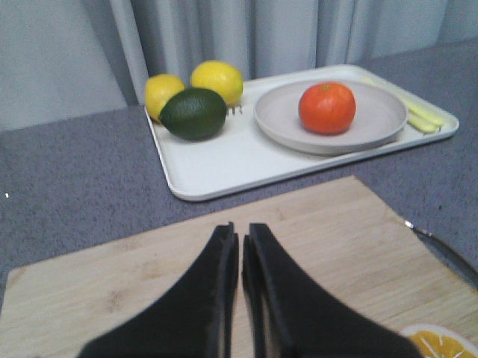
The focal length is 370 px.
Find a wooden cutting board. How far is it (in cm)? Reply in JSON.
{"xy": [346, 238], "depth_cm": 31.3}
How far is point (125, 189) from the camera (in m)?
0.407
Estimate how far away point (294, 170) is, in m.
0.403
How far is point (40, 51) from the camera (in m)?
0.504
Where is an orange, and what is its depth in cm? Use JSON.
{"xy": [327, 107], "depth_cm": 44.2}
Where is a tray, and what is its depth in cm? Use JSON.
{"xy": [241, 159], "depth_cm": 44.2}
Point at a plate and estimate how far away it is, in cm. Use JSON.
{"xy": [381, 117], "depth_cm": 51.2}
